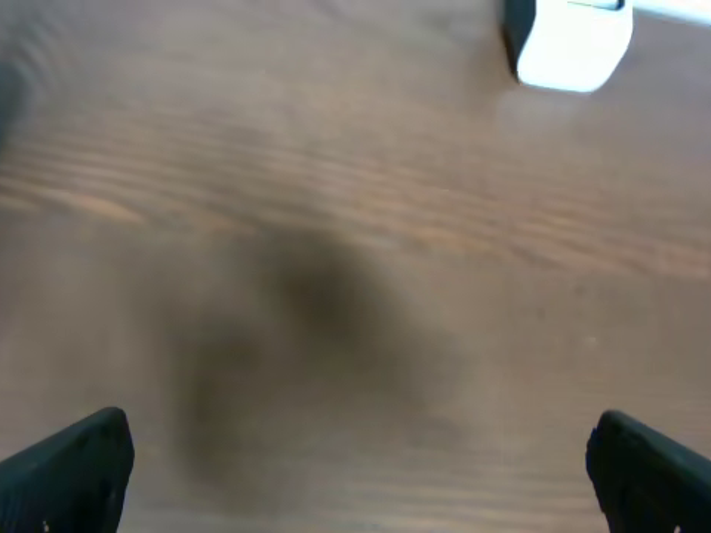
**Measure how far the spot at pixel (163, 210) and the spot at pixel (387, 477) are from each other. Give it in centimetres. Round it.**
20

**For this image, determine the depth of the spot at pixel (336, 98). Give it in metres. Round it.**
0.37

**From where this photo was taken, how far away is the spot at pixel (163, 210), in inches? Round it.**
12

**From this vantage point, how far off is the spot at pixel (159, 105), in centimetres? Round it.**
33

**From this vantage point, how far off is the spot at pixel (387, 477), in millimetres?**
250

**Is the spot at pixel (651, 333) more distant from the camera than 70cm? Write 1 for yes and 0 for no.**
0

